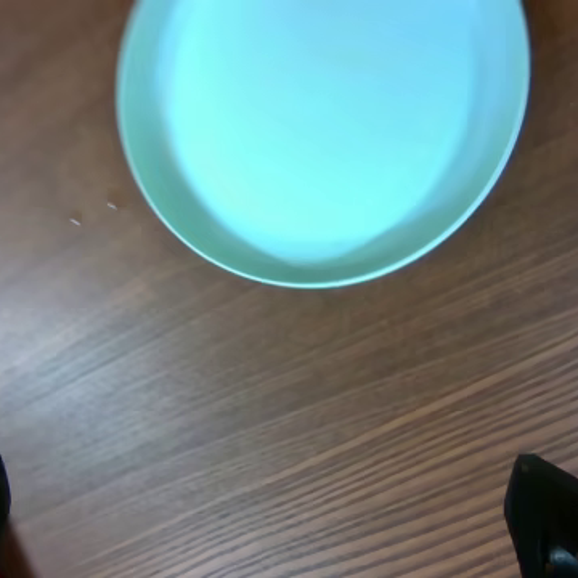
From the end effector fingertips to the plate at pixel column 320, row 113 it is 8 in.
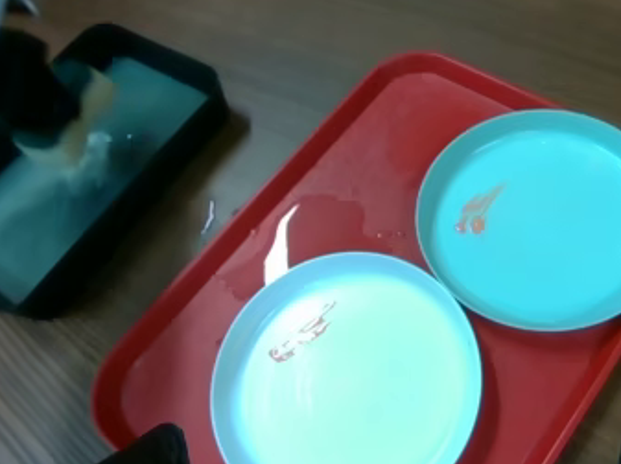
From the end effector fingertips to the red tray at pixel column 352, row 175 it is 16 in.
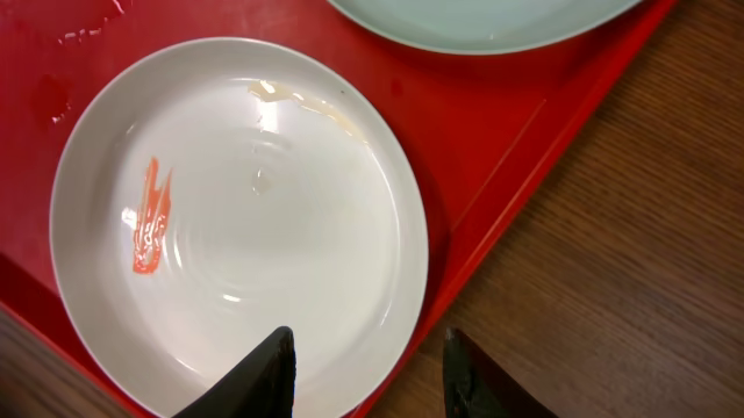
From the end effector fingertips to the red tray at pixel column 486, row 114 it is 5 in.
